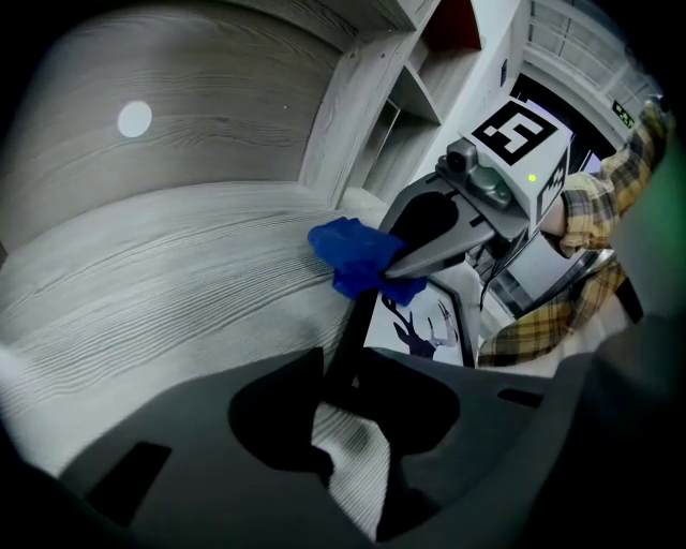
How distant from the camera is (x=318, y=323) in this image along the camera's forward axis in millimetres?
125

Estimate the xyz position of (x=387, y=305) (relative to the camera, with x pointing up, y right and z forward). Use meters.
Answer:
(-0.032, 0.045, 0.155)

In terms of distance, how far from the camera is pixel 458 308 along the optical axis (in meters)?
0.20

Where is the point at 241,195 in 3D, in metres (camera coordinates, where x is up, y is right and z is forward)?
(0.120, -0.156, 0.214)

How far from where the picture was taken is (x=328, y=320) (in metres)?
0.13

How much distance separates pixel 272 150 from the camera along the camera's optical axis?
0.24m

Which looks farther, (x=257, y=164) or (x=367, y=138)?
(x=257, y=164)

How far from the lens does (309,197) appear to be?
288 mm

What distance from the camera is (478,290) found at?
1.025 feet

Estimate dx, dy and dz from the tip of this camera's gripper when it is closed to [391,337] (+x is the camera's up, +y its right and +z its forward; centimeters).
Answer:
(-0.2, 3.4, 2.0)

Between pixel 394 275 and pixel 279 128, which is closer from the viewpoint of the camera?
pixel 394 275

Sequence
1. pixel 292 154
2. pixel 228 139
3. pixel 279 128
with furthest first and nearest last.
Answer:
pixel 292 154, pixel 279 128, pixel 228 139

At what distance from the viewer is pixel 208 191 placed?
193 millimetres

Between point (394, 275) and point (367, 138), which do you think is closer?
point (394, 275)

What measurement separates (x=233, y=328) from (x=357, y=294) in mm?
107

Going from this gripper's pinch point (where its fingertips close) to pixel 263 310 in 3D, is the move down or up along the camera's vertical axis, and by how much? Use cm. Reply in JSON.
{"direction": "up", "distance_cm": 2.5}

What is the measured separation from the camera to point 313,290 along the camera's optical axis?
146 millimetres

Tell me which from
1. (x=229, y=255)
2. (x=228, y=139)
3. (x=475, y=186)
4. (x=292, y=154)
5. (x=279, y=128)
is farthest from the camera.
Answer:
(x=292, y=154)

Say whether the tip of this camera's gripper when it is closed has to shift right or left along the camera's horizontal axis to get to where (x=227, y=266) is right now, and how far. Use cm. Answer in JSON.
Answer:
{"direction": "left", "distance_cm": 11.0}

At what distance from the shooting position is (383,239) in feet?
0.44

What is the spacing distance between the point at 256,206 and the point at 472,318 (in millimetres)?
372

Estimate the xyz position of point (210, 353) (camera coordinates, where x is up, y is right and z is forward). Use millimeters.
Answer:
(-51, -83, 79)

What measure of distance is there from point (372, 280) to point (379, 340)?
53 millimetres

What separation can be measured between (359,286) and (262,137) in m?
0.30

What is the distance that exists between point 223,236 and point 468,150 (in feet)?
0.80

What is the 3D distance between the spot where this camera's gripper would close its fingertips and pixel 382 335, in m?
0.03

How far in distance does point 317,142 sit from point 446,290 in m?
0.35
